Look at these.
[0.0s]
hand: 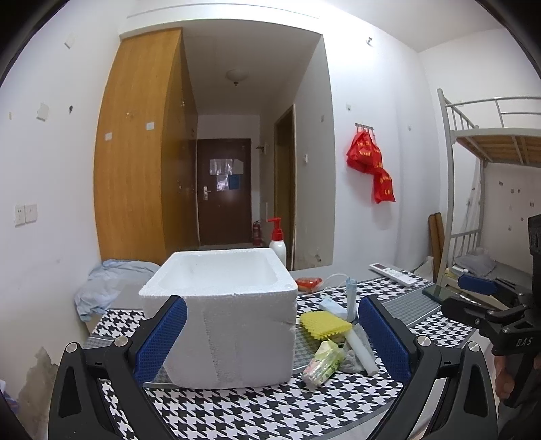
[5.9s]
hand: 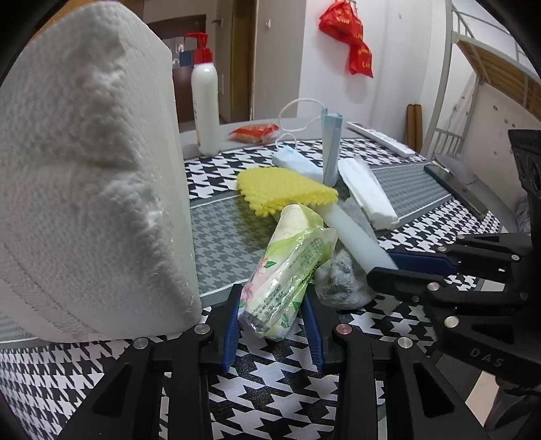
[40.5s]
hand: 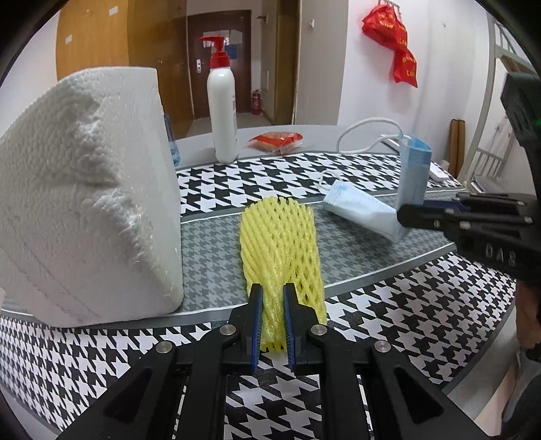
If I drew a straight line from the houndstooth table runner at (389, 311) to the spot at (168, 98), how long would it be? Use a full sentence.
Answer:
The real-world distance between the houndstooth table runner at (389, 311) and the spot at (168, 98) is approximately 2312 millimetres.
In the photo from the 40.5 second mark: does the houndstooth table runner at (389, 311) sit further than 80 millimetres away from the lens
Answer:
yep
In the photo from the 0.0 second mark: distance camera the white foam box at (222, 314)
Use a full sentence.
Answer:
The white foam box at (222, 314) lies at roughly 206 millimetres from the camera.
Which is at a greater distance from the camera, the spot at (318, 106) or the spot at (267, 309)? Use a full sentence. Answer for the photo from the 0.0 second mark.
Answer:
Between the spot at (267, 309) and the spot at (318, 106), the one that lies farther from the camera is the spot at (318, 106).
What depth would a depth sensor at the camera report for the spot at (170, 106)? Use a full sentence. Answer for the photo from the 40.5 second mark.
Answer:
Looking through the camera, the spot at (170, 106) is about 1657 millimetres away.
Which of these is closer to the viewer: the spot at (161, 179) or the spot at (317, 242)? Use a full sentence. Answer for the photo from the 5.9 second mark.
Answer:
Looking at the spot at (161, 179) and the spot at (317, 242), the camera sits closer to the spot at (161, 179).
